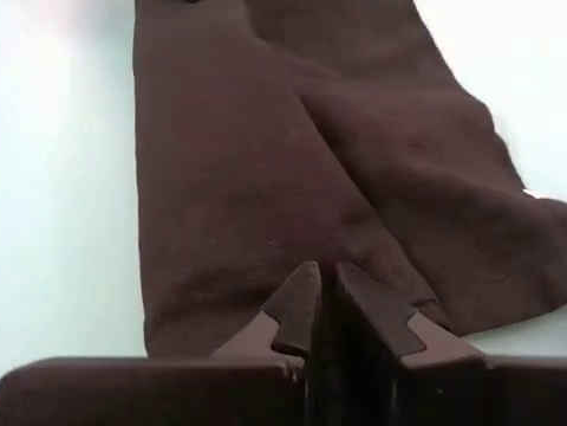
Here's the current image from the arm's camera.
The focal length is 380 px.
Input: Give the depth of the surface at (411, 214) relative to the camera. Round it.
Output: 15 centimeters
Input: For the surface at (500, 243) and the surface at (370, 281), which is farther from the camera?
Output: The surface at (500, 243)
Input: how far away is the surface at (330, 184) from the camera in this shot
Round it.
Output: 15 centimeters
Input: From this vantage point, how far off is the surface at (521, 347)? Round it.
Output: 14 centimeters
Input: How far does the camera sit from the surface at (240, 335)? Round it.
Output: 7 centimeters
